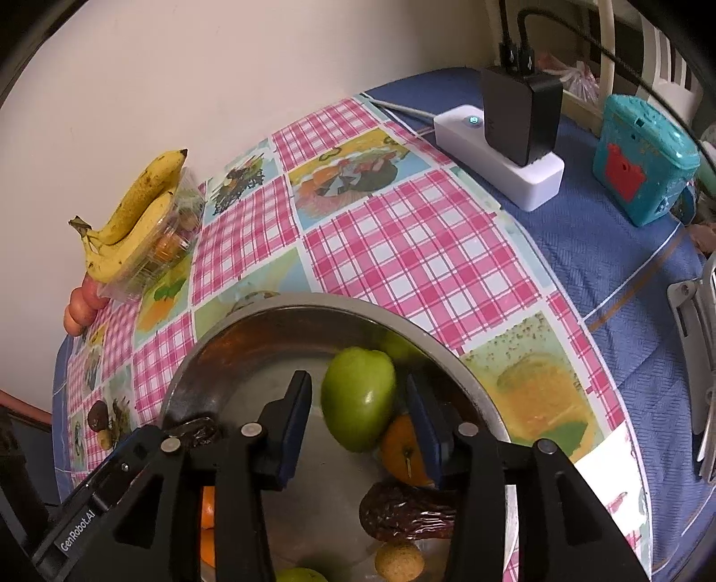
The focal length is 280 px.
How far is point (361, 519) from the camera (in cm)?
10.2
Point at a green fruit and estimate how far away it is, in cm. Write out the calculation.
Position in the image: (359, 383)
Edge pixels: (321, 394), (392, 405)
Size in the image = √((392 - 321)² + (405 - 394)²) = 72 px
Real size ≈ 3.2 cm
Distance = focal length × real size / size in the image = 280 × 3.2 / 72 = 12.4 cm
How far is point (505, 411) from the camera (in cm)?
12.2
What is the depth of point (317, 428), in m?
0.15
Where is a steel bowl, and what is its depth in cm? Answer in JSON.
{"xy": [242, 366], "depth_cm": 17.6}
